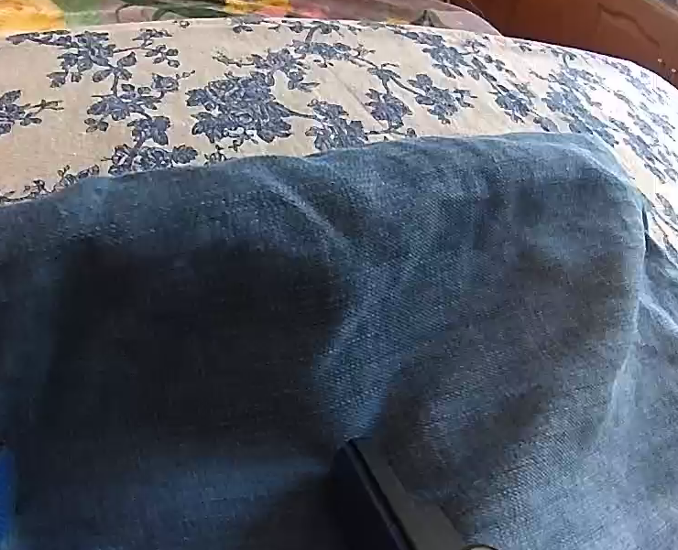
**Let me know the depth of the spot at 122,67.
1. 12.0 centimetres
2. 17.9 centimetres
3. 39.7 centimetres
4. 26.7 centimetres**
4

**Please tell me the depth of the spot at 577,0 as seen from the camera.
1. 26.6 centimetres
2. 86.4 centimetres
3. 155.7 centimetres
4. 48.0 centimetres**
3

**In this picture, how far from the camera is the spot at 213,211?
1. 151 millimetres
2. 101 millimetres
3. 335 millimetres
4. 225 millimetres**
2

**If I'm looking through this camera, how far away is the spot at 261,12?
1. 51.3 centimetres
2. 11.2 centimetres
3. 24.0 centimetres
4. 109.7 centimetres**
4

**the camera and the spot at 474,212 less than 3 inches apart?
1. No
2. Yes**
1

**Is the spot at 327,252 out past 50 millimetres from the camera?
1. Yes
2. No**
1

